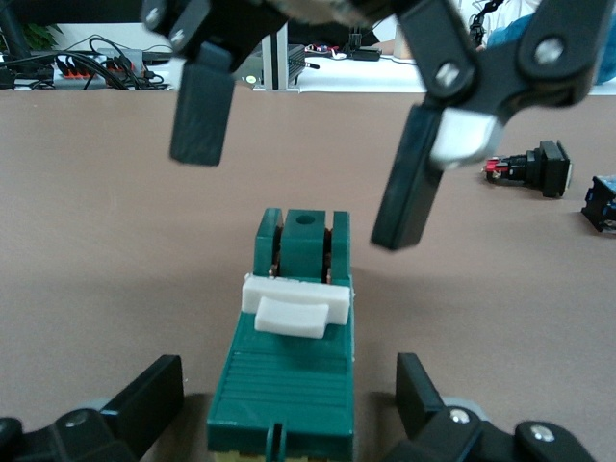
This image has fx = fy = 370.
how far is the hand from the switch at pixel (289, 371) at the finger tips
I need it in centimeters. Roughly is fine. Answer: 5
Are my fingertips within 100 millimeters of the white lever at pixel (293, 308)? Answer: Yes.
